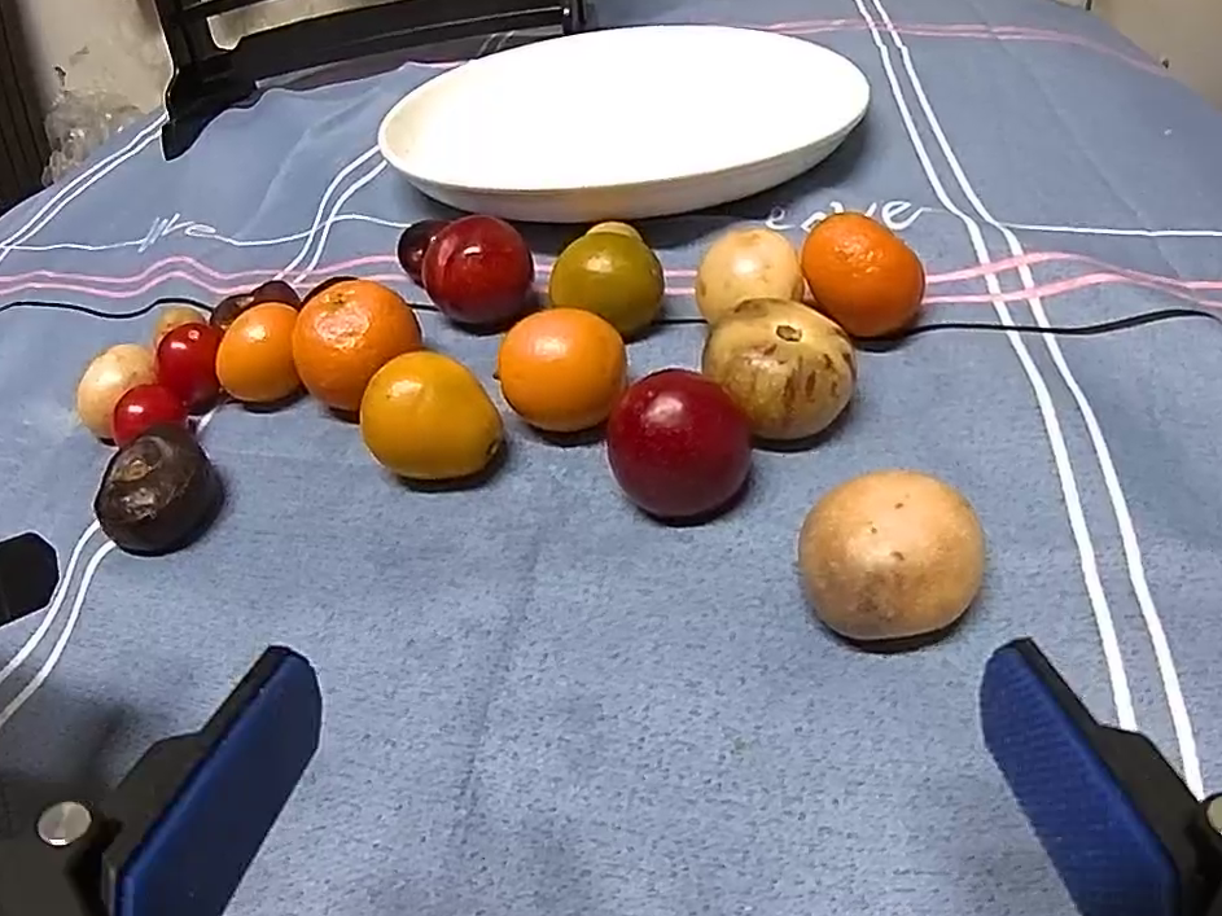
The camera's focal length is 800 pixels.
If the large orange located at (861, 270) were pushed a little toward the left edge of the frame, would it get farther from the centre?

no

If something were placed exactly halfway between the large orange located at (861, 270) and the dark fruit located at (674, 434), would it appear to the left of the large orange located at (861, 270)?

yes

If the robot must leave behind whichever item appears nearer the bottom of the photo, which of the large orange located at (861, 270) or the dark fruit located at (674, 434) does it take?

the large orange

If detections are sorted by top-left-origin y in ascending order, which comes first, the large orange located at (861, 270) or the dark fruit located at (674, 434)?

the large orange

